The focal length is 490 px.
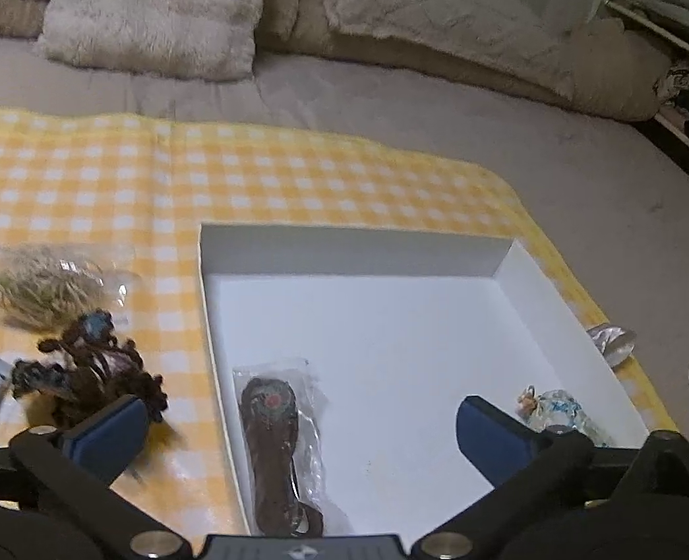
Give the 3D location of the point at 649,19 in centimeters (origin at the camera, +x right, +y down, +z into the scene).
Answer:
(103.9, -86.1, 124.2)

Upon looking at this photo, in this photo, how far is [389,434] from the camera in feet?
1.038

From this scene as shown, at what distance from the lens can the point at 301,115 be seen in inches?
25.44

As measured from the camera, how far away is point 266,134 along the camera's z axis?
573 millimetres

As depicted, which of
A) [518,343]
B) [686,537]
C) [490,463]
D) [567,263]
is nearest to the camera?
[686,537]

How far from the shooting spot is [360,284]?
42.2 cm

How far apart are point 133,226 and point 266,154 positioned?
0.649ft

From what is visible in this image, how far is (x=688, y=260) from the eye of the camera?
739 mm

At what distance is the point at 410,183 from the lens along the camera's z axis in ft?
1.949

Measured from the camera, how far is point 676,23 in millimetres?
1122

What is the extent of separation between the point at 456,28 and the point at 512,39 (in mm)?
168

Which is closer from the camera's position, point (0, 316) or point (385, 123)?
point (0, 316)

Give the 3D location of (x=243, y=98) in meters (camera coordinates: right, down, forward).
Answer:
(-0.136, -0.252, 0.641)

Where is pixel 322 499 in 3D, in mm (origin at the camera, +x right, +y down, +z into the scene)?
(-11, 126, 263)

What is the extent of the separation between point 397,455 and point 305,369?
0.280 feet

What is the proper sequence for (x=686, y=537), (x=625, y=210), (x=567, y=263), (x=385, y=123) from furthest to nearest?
(x=625, y=210) → (x=385, y=123) → (x=567, y=263) → (x=686, y=537)

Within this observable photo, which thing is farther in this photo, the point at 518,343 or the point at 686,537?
the point at 518,343

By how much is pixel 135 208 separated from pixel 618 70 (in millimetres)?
1362

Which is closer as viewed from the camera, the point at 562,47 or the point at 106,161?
the point at 106,161

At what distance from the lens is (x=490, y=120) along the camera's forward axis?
88.8cm

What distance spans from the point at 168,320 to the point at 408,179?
36.8 centimetres

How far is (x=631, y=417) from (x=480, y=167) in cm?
45.2

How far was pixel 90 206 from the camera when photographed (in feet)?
1.311
